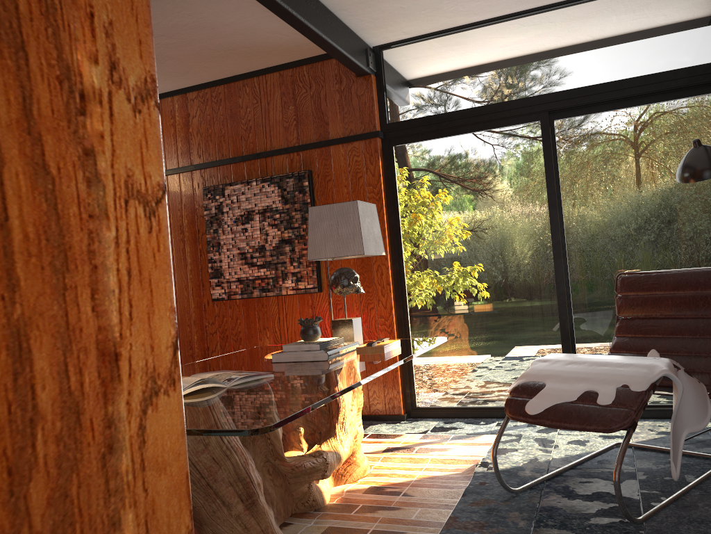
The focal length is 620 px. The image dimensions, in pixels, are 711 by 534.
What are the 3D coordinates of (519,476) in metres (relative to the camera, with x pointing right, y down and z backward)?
(0.76, 0.97, -2.85)

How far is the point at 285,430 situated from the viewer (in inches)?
113

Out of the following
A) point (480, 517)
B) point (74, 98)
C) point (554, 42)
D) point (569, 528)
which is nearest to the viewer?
point (74, 98)

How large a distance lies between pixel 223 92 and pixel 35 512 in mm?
4665

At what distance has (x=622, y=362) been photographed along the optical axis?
250cm

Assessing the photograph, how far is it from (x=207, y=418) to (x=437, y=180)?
112 inches

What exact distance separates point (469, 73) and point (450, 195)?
81 cm

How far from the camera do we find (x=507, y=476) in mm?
2865

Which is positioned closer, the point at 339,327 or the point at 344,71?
the point at 339,327

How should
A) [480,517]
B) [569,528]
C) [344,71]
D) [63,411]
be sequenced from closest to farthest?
[63,411] < [569,528] < [480,517] < [344,71]

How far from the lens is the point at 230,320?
4.67m

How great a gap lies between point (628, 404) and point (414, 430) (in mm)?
1794

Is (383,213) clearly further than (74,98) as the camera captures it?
Yes

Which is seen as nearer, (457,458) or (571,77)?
(457,458)

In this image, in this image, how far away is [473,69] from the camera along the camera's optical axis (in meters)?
4.04

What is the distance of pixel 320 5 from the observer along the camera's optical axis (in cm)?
350

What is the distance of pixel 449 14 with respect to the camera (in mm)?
3867

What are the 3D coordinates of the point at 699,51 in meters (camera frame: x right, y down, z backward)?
(1.98, -1.24, -3.55)

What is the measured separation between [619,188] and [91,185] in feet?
12.6

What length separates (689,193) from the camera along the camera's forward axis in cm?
362

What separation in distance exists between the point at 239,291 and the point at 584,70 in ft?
9.09

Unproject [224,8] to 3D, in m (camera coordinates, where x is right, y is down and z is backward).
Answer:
(-0.75, -1.47, -3.51)

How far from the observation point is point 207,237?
4668mm
